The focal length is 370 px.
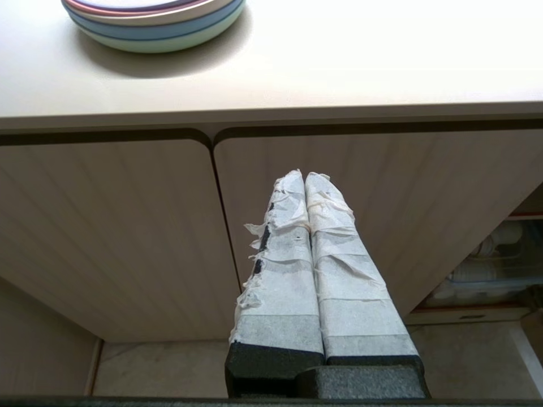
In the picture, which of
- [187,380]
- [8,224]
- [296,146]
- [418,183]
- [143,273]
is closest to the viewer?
[296,146]

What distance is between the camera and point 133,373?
1067mm

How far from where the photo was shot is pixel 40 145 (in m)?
0.376

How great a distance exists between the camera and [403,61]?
0.394m

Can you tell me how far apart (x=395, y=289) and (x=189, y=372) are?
2.156 feet

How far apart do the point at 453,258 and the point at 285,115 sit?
0.463 meters

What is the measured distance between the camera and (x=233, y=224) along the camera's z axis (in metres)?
0.525

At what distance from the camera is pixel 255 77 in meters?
0.376

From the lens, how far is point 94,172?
16.39 inches

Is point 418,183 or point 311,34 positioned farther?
point 418,183

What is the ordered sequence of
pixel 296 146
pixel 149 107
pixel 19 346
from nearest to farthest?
pixel 149 107 → pixel 296 146 → pixel 19 346

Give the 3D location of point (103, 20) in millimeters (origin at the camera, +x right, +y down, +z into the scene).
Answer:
(-158, -172, 347)

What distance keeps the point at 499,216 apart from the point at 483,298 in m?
0.605

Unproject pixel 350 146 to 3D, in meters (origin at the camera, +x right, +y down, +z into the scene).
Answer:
(0.085, -0.062, 0.397)

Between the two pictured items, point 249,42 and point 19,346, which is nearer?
point 249,42

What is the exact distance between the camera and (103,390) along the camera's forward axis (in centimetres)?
103.9

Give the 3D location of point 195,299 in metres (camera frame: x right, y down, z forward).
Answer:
(-0.161, 0.205, 0.783)

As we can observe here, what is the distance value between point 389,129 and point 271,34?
0.560 ft

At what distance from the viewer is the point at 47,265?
62.2cm

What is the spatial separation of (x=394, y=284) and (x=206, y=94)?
1.857 ft

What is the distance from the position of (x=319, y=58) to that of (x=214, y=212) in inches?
9.22

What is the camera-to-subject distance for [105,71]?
1.251 feet

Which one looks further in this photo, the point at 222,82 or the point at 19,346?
the point at 19,346
